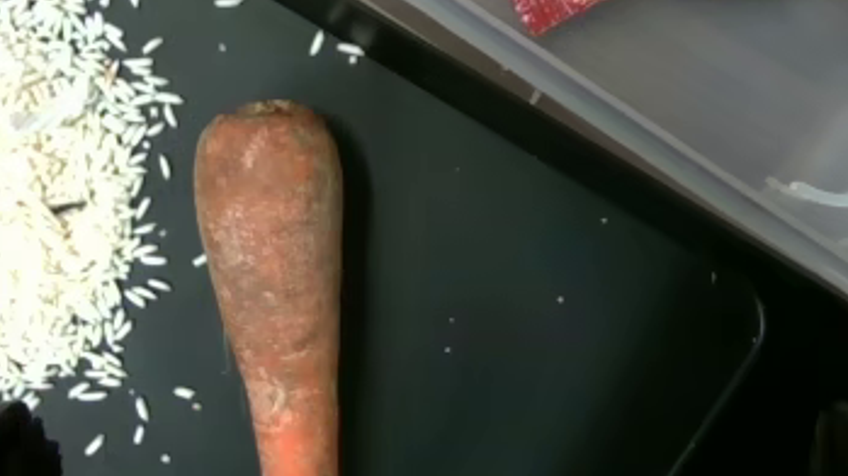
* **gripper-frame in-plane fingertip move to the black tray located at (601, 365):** Right: 5 centimetres, then down: 7 centimetres.
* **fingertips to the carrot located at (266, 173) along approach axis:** 8 centimetres.
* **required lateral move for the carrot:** Left.
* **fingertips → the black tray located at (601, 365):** 13 centimetres.
